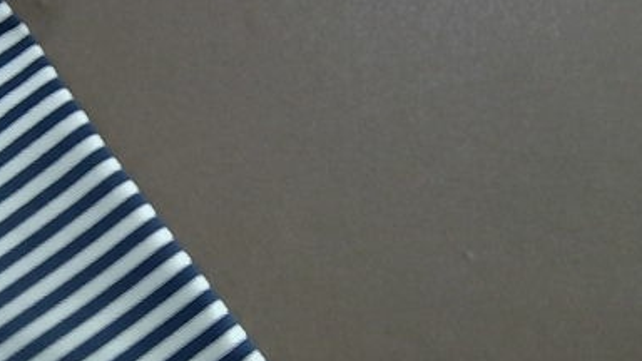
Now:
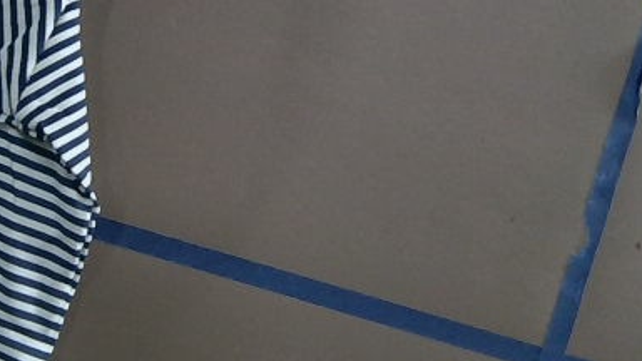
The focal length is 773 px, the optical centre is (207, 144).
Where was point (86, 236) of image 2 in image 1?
out of view
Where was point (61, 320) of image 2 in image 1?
out of view
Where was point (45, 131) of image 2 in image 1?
out of view
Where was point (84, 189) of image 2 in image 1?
out of view
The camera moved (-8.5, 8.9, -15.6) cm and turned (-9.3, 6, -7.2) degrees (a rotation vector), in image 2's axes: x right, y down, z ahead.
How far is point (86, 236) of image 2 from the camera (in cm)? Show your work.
Match in image 1: out of view, so can't triangulate
Estimated depth ≈ 30.8 cm
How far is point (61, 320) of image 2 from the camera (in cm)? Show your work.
Match in image 1: out of view, so can't triangulate
Estimated depth ≈ 31.1 cm
